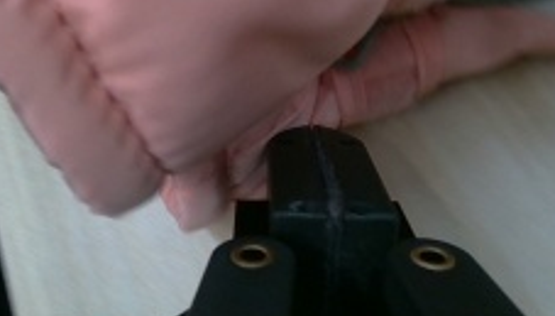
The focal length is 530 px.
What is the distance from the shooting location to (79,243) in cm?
13.2

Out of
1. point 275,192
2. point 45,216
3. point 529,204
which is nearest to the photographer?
point 275,192

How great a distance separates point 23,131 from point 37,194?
0.021m

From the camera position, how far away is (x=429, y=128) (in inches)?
4.95

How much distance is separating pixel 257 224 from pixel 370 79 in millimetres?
55

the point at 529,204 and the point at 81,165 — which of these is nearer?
the point at 81,165

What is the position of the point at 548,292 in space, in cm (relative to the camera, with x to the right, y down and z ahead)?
(5.4, 2.7, 10.9)

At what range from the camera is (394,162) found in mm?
124

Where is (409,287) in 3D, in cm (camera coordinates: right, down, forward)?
(1.6, 1.5, 6.5)

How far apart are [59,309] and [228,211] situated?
5.3cm

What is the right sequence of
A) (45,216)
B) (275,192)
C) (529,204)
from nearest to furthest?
(275,192), (529,204), (45,216)

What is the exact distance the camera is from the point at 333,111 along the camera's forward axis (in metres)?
0.112

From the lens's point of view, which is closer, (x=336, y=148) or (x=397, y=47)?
(x=336, y=148)

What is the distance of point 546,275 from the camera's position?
0.110m

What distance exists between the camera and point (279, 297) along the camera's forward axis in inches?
2.46

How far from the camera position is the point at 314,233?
0.075 meters

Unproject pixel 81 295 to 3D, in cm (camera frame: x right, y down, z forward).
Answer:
(-4.7, 3.3, 12.7)

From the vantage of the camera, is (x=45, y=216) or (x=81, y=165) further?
(x=45, y=216)

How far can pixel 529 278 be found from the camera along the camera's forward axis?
4.36 inches

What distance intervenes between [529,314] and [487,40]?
0.060 metres

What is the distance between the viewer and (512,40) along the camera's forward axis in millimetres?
124

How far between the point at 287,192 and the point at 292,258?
1.2 centimetres

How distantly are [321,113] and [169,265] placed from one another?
0.052 metres
